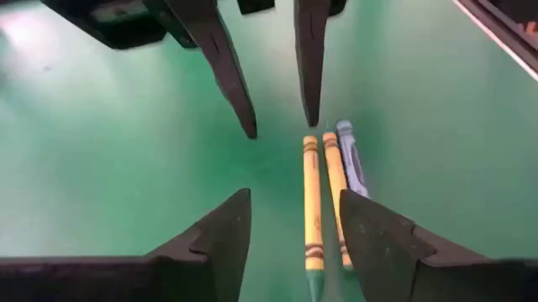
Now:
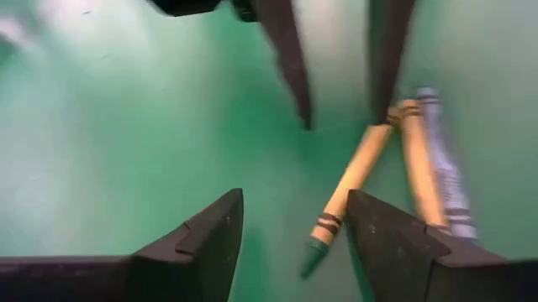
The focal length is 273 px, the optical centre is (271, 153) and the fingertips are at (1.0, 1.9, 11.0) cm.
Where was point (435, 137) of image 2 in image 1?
[352, 164]
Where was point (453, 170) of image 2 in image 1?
[366, 192]
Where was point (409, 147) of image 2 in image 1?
[333, 175]
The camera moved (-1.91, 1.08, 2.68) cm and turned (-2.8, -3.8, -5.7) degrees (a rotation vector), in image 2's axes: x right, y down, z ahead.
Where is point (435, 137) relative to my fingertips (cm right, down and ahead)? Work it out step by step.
Match in image 1: (352, 164)
Lens distortion: small
With the camera's turn undone = (352, 164) rotated by (2.8, 3.8, 5.7) degrees = (371, 160)
Disparity in x = 371 - 435 = -64 px
Pixels from centre = 371 - 271 = 100 px
Depth = (focal length * move right - pixels from centre * move ahead) / disparity = (273 * (-1.91) - 100 * 2.68) / (-64) = (-521.43 - 268) / (-64) = -789.43 / (-64) = 12.3 cm
Right of the camera = (x - centre x) * depth / focal length = (435 - 271) * 12.3 / 273 = 7.4 cm
Down from the camera = (y - centre y) * depth / focal length = (137 - 153) * 12.3 / 273 = -0.7 cm
From the fingertips = (right, down, depth) - fingertips = (7.4, -0.7, 12.3) - (1.0, 1.9, 11.0) = (6.4, -2.6, 1.3) cm
Between the fingers? no
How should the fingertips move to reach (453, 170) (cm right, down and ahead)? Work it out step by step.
Match in image 1: (366, 192)
Lens distortion: small
With the camera's turn undone = (366, 192) rotated by (2.8, 3.8, 5.7) degrees = (382, 190)
Disparity in x = 382 - 453 = -71 px
Pixels from centre = 382 - 271 = 111 px
Depth = (focal length * move right - pixels from centre * move ahead) / disparity = (273 * (-1.91) - 111 * 2.68) / (-71) = (-521.43 - 297.48) / (-71) = -818.91 / (-71) = 11.5 cm
Right of the camera = (x - centre x) * depth / focal length = (453 - 271) * 11.5 / 273 = 7.7 cm
Down from the camera = (y - centre y) * depth / focal length = (170 - 153) * 11.5 / 273 = 0.7 cm
From the fingertips = (right, down, depth) - fingertips = (7.7, 0.7, 11.5) - (1.0, 1.9, 11.0) = (6.7, -1.2, 0.5) cm
Between the fingers? no
